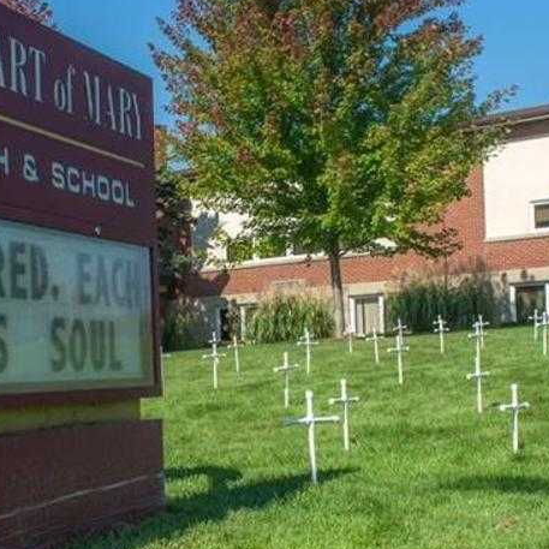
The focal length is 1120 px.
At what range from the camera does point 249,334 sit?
32760 mm

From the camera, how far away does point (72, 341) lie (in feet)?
20.5

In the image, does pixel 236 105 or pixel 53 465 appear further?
pixel 236 105

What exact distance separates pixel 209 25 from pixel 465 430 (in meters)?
17.7

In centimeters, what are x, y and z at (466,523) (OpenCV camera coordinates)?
(112, 145, 653)

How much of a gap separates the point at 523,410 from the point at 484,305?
850 inches

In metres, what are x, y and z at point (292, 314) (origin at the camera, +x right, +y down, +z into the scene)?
(0.49, 1.10, 30.90)

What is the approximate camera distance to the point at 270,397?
599 inches

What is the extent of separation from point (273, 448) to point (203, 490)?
8.51 ft

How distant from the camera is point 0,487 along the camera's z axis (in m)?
5.40

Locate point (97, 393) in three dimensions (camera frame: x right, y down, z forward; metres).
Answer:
(-1.03, 0.69, 6.46)

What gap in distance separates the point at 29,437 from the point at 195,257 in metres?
29.8

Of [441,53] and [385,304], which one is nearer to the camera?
[441,53]

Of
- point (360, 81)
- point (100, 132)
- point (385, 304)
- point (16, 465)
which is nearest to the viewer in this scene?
point (16, 465)

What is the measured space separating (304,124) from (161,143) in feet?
12.8

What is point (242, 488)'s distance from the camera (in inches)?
324

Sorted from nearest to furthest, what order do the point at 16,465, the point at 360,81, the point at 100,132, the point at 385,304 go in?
the point at 16,465, the point at 100,132, the point at 360,81, the point at 385,304

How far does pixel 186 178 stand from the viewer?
2944 centimetres

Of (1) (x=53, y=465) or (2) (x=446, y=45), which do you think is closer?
(1) (x=53, y=465)

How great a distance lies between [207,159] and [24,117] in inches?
814

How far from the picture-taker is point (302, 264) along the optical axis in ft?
124

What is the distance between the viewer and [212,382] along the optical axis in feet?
57.8

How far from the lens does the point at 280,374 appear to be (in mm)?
17661
